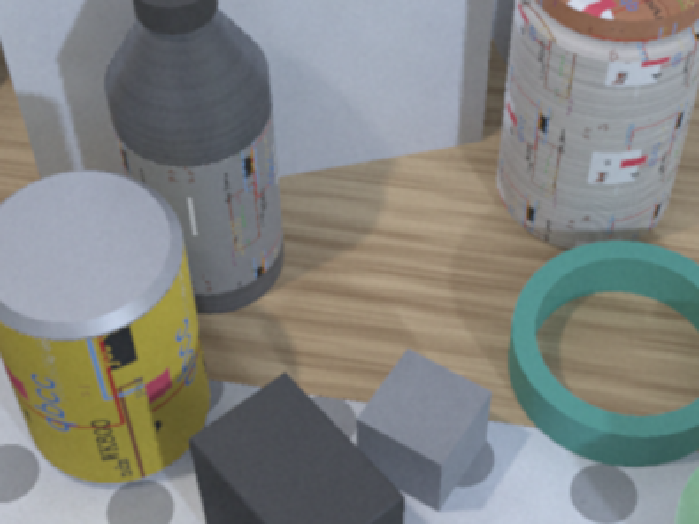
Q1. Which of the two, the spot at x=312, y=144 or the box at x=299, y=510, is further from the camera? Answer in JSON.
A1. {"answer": "spot at x=312, y=144"}

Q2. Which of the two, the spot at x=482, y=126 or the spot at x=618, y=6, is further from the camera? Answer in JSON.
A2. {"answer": "spot at x=482, y=126"}

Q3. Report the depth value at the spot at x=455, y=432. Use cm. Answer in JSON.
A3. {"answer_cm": 53.7}

